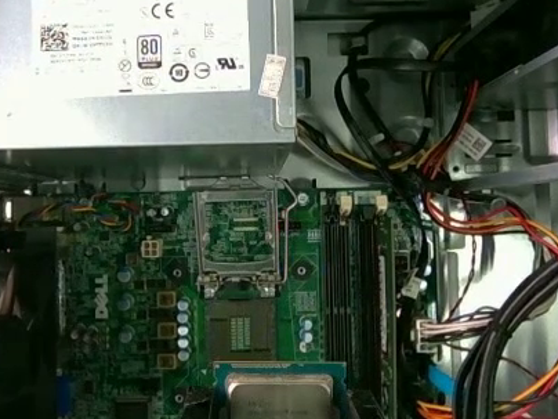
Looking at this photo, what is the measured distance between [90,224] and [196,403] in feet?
0.695

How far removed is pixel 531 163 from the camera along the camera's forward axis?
348 millimetres

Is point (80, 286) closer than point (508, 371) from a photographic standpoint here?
Yes

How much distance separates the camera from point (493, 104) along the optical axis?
0.329 meters

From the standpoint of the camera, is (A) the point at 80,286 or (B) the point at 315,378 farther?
(A) the point at 80,286

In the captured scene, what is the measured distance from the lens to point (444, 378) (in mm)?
301

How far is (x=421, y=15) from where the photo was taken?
0.339 metres

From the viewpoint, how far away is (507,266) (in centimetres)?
35.0

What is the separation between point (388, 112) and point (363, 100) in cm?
1.9

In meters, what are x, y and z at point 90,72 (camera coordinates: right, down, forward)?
(-0.067, -0.049, 0.189)

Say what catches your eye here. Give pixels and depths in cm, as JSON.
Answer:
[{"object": "motherboard", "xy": [119, 310], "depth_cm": 32.8}]

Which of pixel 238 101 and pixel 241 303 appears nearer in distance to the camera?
pixel 238 101

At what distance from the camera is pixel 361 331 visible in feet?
1.080

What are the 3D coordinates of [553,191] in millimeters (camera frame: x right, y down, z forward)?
(146, -10, 298)

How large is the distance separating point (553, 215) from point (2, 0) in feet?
0.924

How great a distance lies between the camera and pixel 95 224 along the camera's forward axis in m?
0.328

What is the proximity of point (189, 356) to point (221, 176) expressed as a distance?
0.109 m

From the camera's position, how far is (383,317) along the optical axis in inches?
12.40
